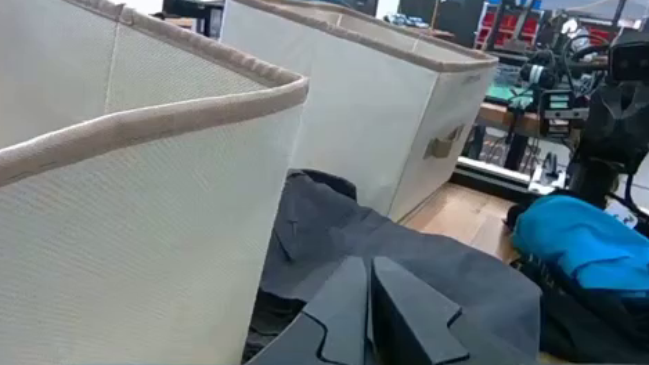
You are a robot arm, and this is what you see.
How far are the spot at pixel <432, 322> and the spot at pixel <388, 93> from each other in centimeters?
42.2 centimeters
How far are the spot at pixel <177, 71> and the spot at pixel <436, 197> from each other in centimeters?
50.5 centimeters
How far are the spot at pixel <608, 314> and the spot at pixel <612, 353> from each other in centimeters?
4.7 centimeters
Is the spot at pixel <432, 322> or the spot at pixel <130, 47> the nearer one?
the spot at pixel <432, 322>
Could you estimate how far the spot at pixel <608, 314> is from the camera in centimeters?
39.8 centimeters
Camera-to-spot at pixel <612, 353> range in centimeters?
36.1 centimeters
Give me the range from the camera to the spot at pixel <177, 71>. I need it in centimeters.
25.1 centimeters
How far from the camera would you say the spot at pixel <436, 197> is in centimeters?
68.0 centimeters
